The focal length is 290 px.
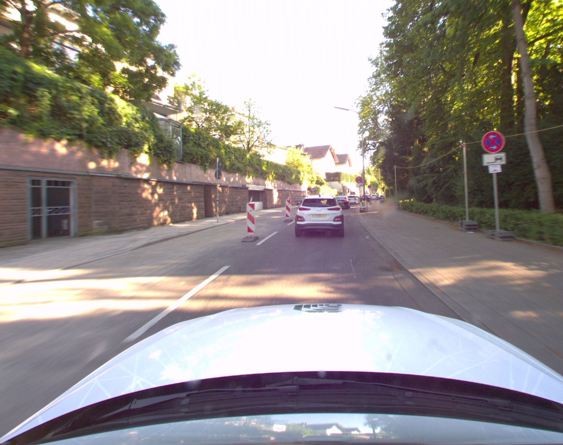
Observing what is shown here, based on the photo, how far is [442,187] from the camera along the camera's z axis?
1617 cm

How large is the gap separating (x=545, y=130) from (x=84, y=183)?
16.6m

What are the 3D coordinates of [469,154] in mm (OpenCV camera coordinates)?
(8320, -2955, 11926)

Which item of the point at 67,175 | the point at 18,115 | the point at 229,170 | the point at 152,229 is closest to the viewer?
the point at 18,115

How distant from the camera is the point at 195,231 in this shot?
14011 millimetres

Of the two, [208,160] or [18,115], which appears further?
[208,160]

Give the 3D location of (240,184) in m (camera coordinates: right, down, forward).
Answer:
(-3.76, -3.58, 28.07)

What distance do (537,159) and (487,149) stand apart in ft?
5.56

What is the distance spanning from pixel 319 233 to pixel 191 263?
5.08 meters

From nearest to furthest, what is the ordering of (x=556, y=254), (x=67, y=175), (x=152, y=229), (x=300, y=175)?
(x=556, y=254)
(x=67, y=175)
(x=152, y=229)
(x=300, y=175)

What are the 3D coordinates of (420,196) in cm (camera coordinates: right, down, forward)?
(1001, -187, 2009)

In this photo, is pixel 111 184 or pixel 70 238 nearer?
pixel 70 238

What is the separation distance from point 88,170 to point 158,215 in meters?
3.92

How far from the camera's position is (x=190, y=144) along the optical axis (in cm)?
2016

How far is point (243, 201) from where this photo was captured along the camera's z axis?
1072 inches

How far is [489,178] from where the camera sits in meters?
10.8

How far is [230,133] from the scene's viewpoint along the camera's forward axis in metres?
27.1

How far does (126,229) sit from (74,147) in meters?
3.55

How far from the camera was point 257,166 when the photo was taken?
32.4 meters

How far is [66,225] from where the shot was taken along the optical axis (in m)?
12.0

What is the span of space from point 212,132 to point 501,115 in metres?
21.4

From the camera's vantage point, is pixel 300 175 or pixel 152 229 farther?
pixel 300 175

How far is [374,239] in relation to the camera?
977 cm
